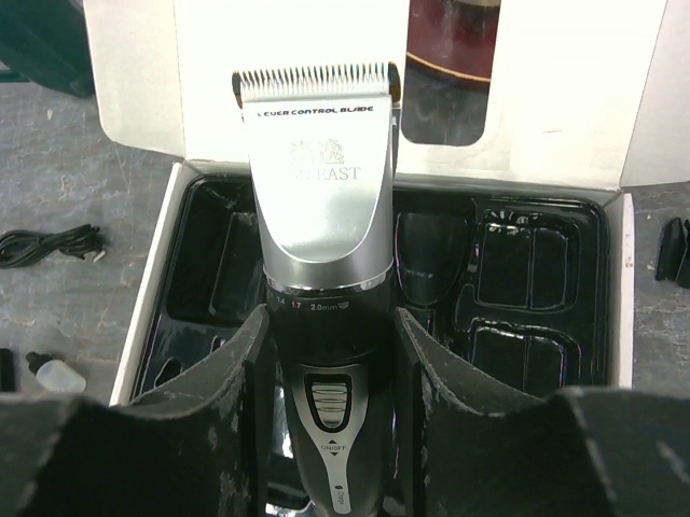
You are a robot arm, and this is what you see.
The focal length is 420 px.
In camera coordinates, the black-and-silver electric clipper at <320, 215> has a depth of 10.9 cm.
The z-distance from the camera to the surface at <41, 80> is 36.3 cm.
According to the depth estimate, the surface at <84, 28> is 35.6 cm from the camera.
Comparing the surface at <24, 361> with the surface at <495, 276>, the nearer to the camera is the surface at <495, 276>.
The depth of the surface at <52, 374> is 31.9 cm.
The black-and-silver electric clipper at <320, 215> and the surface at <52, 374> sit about 31.7 cm from each other.
